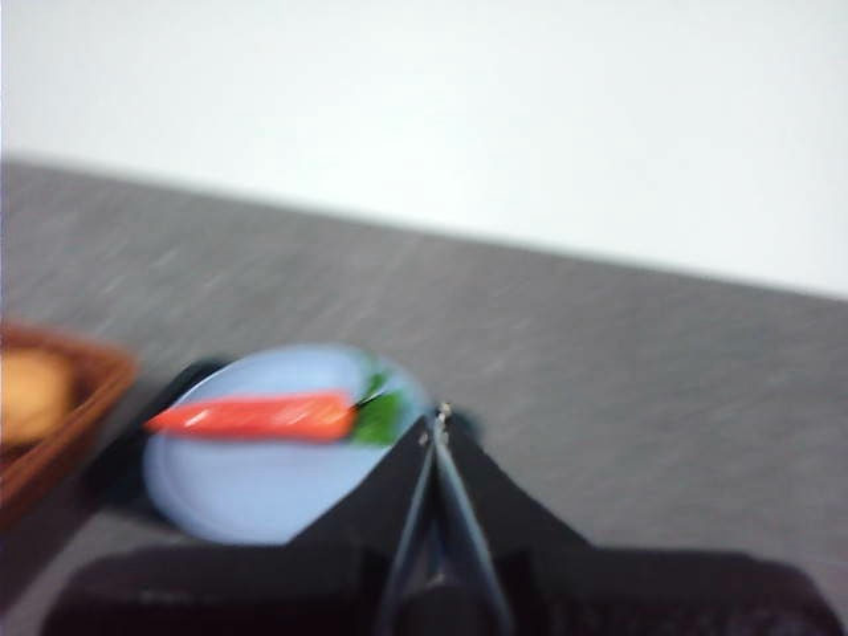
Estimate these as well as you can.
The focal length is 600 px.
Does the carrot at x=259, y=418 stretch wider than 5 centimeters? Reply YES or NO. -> NO
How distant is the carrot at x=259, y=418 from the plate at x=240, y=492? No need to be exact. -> approx. 5 centimeters
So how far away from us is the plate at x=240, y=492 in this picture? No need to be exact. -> approx. 42 centimeters
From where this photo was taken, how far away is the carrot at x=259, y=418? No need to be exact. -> approx. 43 centimeters
